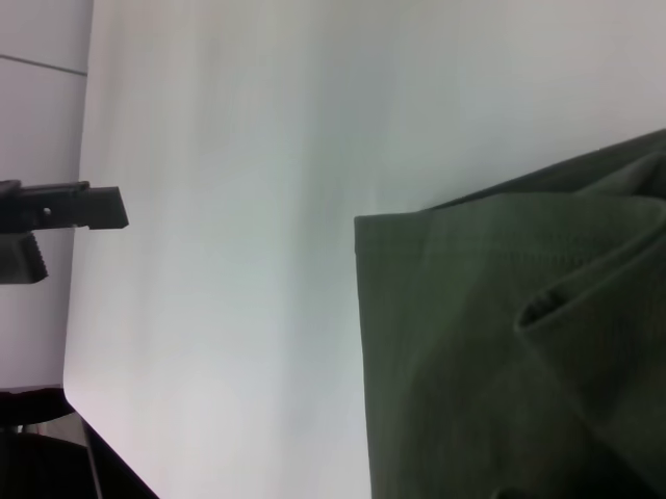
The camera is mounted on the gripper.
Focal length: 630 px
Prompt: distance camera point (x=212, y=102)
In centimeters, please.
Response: 53.1

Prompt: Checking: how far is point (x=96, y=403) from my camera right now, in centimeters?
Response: 71.8

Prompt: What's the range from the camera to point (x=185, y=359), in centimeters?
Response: 55.0

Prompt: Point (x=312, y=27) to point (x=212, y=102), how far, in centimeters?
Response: 14.1

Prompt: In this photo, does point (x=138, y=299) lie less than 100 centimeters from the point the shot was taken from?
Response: Yes.

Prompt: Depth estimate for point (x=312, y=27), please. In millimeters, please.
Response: 424

